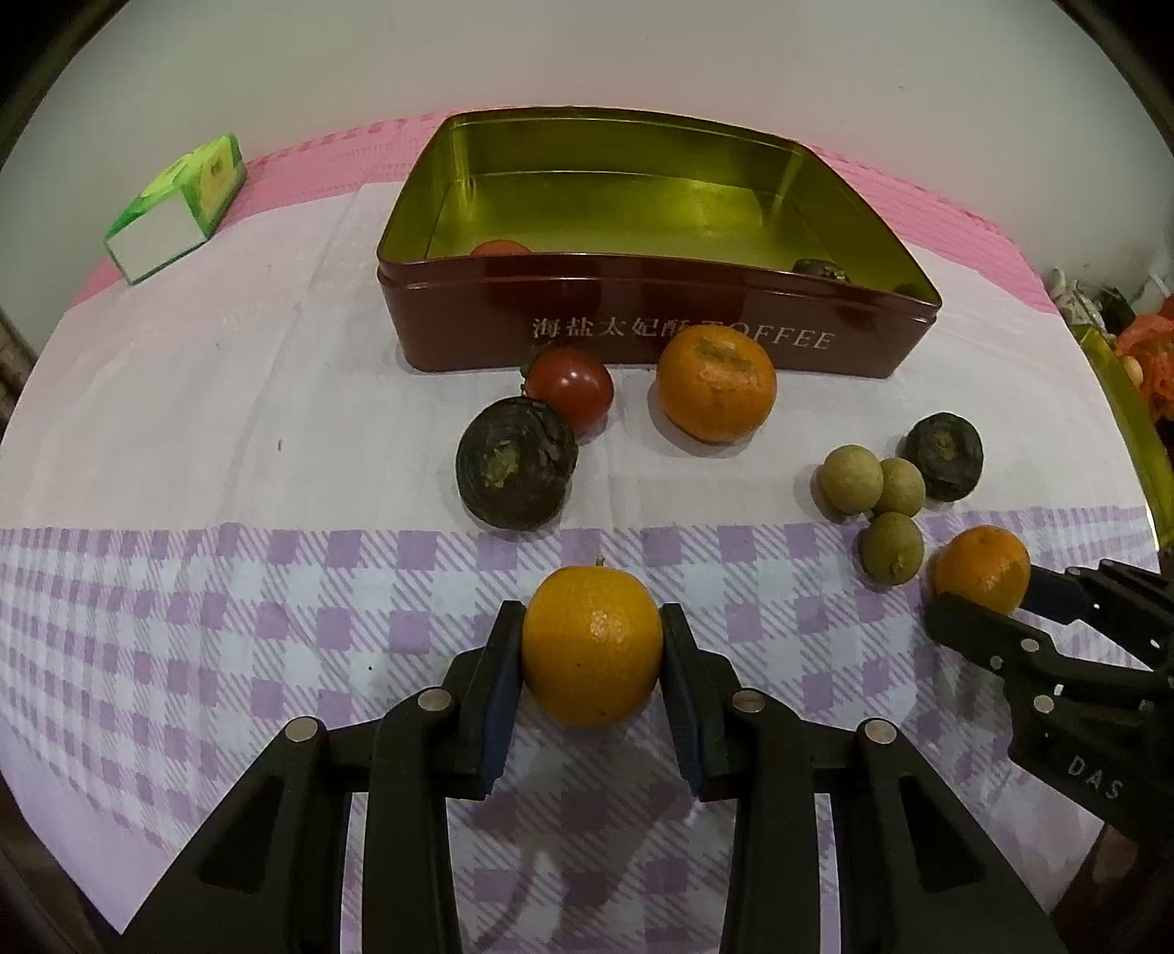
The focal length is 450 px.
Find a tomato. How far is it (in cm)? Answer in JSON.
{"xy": [569, 386], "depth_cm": 13.6}
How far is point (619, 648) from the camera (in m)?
0.10
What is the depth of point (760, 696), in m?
0.08
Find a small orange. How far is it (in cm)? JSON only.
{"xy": [591, 646], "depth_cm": 9.5}
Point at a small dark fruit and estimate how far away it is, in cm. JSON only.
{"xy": [943, 456], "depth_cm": 14.2}
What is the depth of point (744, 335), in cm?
14.1
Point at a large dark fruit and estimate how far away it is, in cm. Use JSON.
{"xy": [514, 474], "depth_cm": 12.2}
